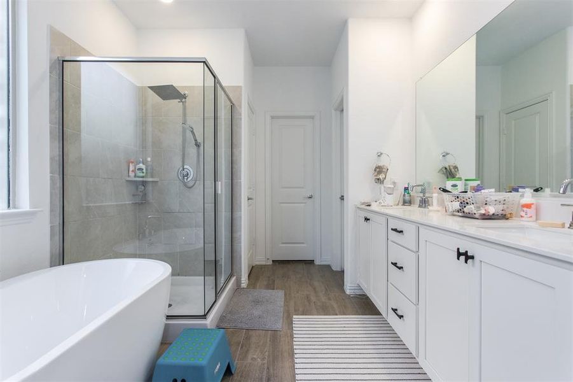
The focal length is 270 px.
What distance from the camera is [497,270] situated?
0.89 m

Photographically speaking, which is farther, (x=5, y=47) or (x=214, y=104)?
(x=214, y=104)

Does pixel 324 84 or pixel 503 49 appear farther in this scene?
pixel 324 84

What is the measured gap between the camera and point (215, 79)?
2.34 meters

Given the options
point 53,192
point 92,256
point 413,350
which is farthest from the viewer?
point 92,256

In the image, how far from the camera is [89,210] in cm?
201

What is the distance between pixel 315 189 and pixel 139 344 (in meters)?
2.83

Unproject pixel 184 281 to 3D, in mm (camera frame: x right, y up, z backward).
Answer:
(-787, -697, -2111)

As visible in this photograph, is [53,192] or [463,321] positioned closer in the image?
[463,321]

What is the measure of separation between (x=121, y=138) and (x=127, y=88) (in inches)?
15.9

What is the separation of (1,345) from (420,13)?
3569 mm

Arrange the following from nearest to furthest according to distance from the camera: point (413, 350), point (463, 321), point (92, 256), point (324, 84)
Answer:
point (463, 321) → point (413, 350) → point (92, 256) → point (324, 84)

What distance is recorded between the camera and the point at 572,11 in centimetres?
120

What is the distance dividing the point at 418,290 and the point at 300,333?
94 centimetres

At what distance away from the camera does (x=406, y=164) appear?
8.79 ft

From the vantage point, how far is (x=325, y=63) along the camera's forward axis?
3637 millimetres

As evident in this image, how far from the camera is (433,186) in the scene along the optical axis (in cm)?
231

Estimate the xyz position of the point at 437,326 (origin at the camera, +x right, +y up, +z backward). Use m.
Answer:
(0.68, -0.61, -1.24)

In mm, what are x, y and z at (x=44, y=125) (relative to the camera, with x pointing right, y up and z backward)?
(-1454, 392, -1652)

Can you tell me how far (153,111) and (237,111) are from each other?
2.78ft

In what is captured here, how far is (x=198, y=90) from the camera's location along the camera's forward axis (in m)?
2.15

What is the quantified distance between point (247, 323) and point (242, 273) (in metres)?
0.81

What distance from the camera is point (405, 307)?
1577 millimetres
